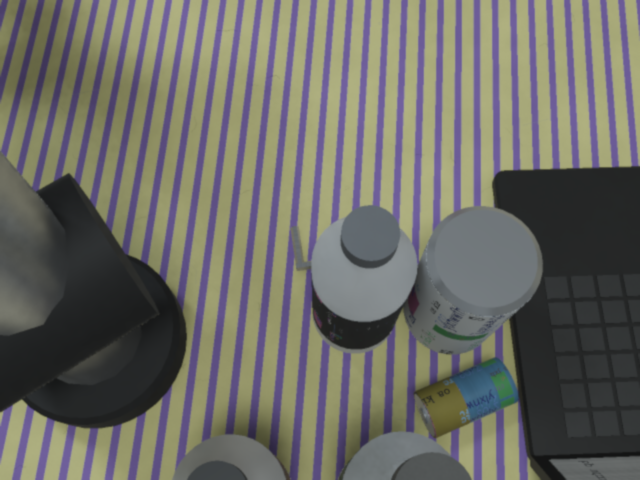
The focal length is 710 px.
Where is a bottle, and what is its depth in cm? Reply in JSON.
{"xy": [361, 279], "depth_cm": 37.9}
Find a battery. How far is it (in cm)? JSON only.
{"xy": [466, 397], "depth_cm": 46.4}
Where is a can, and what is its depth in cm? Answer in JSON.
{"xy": [472, 279], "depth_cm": 39.8}
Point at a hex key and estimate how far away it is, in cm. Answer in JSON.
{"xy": [298, 250], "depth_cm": 52.6}
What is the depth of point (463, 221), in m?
0.41
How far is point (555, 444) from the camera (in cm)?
47.4
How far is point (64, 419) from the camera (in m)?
0.46
